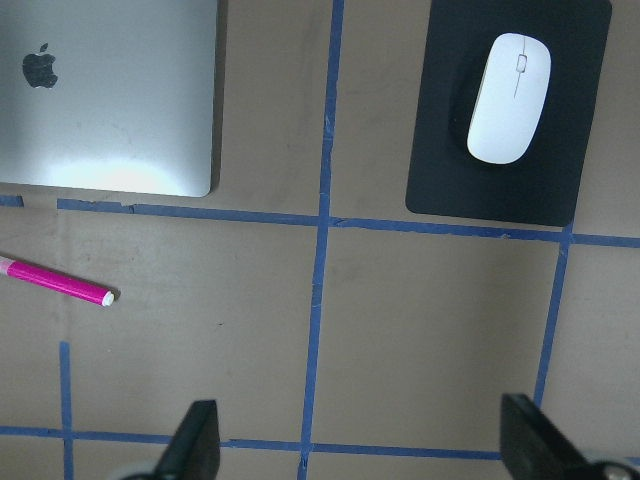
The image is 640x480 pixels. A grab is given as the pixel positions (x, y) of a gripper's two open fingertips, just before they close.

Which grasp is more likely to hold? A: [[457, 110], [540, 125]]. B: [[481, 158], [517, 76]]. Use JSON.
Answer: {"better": "A", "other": "too_narrow"}

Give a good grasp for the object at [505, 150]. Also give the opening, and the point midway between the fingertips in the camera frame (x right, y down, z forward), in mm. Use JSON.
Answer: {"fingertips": [[461, 92], [544, 110]], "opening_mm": 79, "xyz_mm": [165, -126, 422]}

